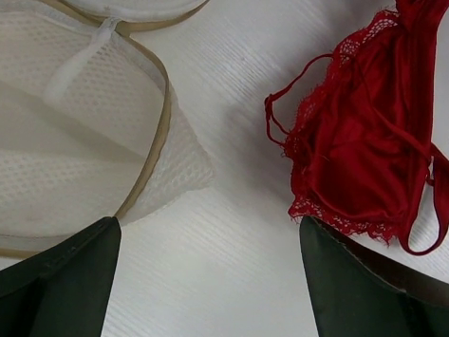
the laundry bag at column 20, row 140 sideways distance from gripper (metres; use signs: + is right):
-0.109
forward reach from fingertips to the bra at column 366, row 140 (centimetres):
12.3
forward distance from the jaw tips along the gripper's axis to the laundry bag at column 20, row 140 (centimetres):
7.1
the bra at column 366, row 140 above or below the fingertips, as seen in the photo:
above
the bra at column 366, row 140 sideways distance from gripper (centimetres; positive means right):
12.0
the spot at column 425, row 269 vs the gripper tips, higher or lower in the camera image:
lower
